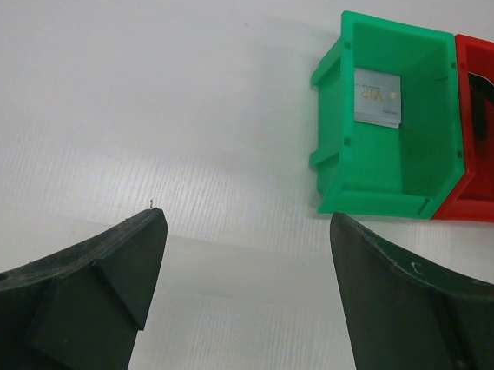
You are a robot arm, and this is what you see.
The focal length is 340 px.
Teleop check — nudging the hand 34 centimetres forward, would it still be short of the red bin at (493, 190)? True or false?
false
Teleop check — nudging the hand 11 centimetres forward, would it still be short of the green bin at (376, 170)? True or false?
true
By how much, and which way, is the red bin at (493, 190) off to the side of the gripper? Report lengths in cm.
28.0 centimetres right
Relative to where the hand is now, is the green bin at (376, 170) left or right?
right
